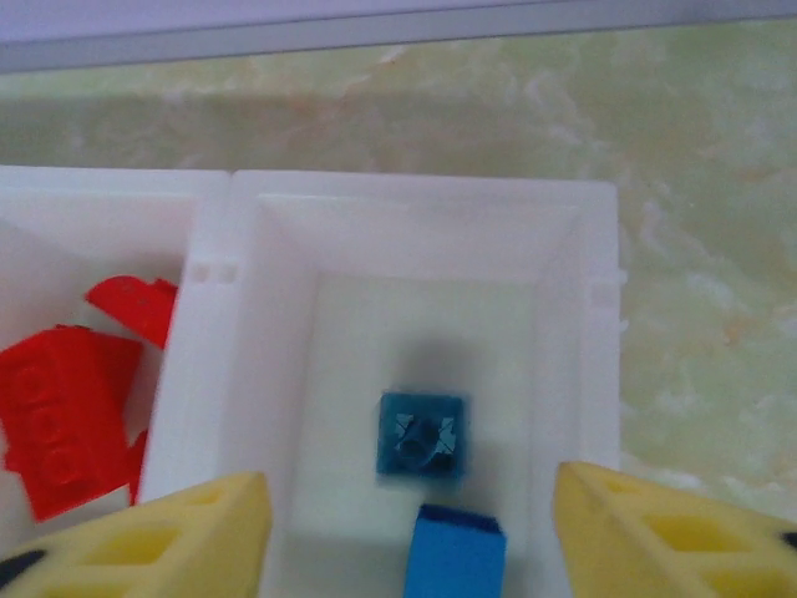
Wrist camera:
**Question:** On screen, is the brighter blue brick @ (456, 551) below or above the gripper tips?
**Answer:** below

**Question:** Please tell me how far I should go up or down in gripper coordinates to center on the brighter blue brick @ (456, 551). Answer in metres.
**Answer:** down 0.075

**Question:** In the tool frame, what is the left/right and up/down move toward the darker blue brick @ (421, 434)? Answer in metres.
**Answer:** right 0.005, then down 0.050

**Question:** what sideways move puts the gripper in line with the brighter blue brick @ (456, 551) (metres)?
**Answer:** right 0.017

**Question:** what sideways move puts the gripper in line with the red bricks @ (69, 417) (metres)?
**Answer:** left 0.124

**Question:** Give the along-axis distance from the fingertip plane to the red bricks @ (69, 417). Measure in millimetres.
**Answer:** 72

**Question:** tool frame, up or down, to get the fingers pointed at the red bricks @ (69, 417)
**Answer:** down

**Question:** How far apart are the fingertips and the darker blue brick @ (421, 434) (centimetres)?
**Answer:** 9.1

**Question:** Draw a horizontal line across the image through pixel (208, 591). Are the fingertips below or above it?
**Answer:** above

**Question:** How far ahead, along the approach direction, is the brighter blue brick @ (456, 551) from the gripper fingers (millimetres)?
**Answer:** 45

